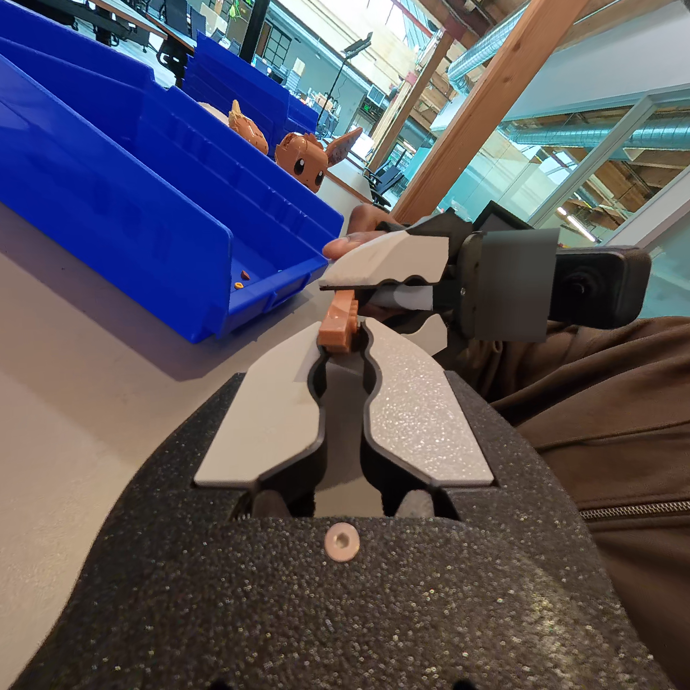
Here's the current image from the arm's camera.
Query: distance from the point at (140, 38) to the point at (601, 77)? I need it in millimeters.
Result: 4014 mm
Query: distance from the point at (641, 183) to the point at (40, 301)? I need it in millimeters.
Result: 5698 mm
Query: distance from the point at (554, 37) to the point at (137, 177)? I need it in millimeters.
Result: 1946 mm
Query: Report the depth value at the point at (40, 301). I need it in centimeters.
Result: 18.0 cm
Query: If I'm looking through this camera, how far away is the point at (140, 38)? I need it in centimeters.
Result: 211.6 cm
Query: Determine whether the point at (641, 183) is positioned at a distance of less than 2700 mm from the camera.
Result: No
